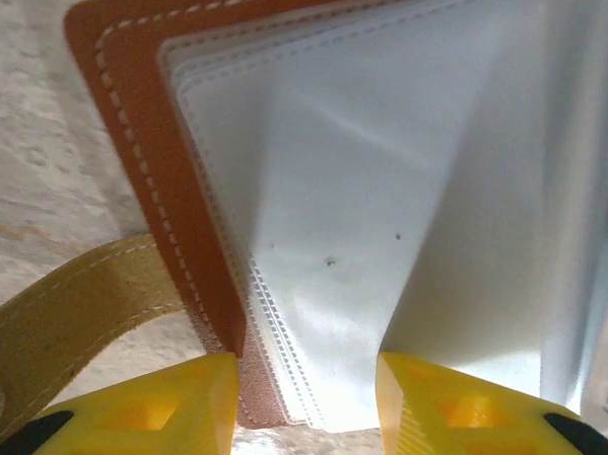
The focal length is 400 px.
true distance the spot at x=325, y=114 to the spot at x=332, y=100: 0.2cm
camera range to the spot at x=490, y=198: 7.2cm
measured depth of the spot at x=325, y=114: 6.3cm
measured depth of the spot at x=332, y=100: 6.2cm
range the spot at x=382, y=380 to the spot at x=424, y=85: 6.1cm
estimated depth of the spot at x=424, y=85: 6.1cm
